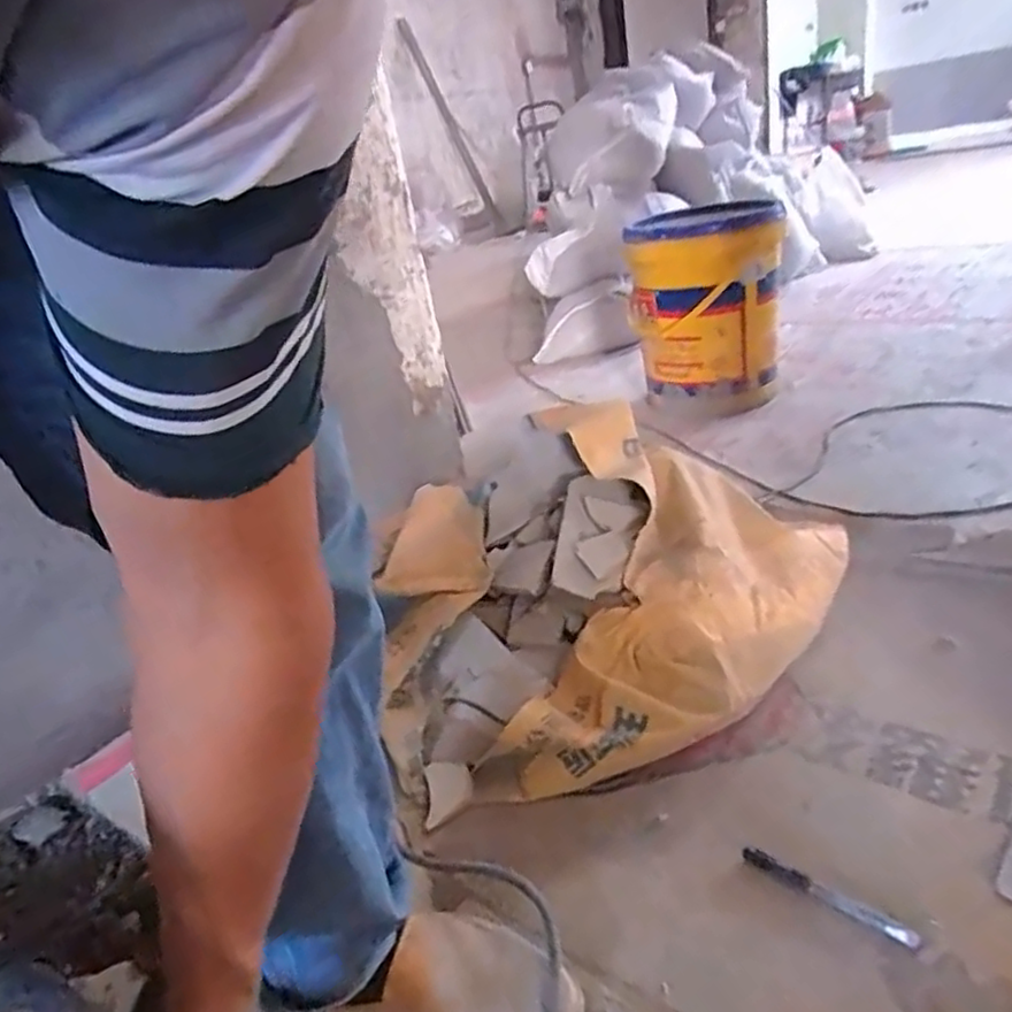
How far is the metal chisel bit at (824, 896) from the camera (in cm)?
55.3
